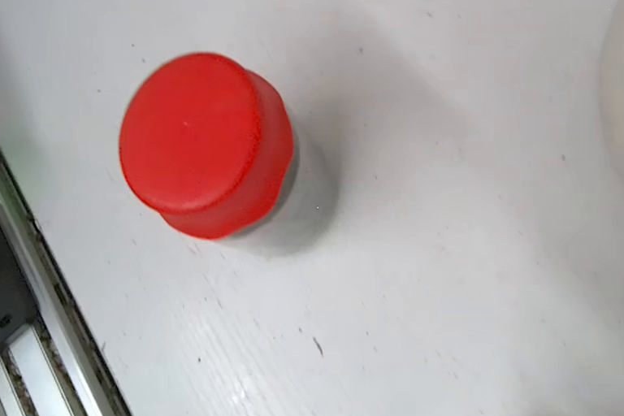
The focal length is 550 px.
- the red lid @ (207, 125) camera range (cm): 21.8
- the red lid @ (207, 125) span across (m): 0.071
